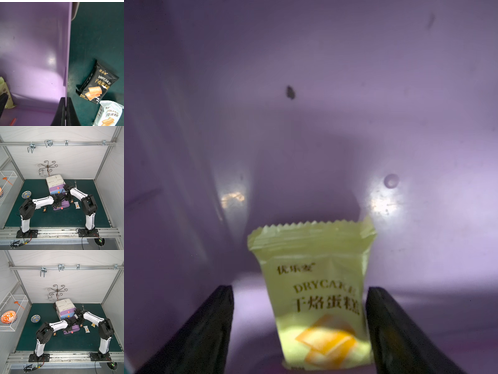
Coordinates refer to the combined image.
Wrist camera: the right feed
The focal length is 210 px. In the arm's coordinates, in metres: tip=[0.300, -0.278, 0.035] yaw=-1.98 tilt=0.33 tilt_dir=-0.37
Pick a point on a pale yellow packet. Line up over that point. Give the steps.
Pale yellow packet: pixel (315, 291)
Where the gripper would land: (301, 301)
Offset right in the picture ~ 0.006 m
Offset up in the picture ~ 0.006 m
Picture right, in the arm's axes = (cos(yaw), sin(yaw)) = (cos(-1.98), sin(-1.98)) = (-0.398, -0.917)
Picture up, in the arm's axes = (-sin(yaw), cos(yaw)) = (0.917, -0.398)
Move = offset right * picture right + offset up * picture up = 0.006 * (-0.398, -0.917) + 0.006 * (0.917, -0.398) = (0.003, -0.008) m
New position = tip + move = (0.300, -0.278) + (0.003, -0.008) = (0.303, -0.286) m
Length of the move = sqrt(0.003**2 + (-0.008)**2) = 0.009 m
Lined up to begin with (within 0.02 m)? 0.009 < 0.02, so yes
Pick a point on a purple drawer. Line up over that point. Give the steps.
Purple drawer: pixel (458, 145)
Where the gripper would land: (301, 301)
Offset right in the picture ~ 0.067 m
Offset up in the picture ~ 0.065 m
Picture right, in the arm's axes = (cos(yaw), sin(yaw)) = (cos(-1.98), sin(-1.98)) = (-0.398, -0.917)
Picture up, in the arm's axes = (-sin(yaw), cos(yaw)) = (0.917, -0.398)
Move = offset right * picture right + offset up * picture up = 0.067 * (-0.398, -0.917) + 0.065 * (0.917, -0.398) = (0.033, -0.087) m
New position = tip + move = (0.300, -0.278) + (0.033, -0.087) = (0.333, -0.365) m
Length of the move = sqrt(0.033**2 + (-0.087)**2) = 0.093 m
Lined up to begin with (within 0.02 m)? 0.093 >= 0.02, so no
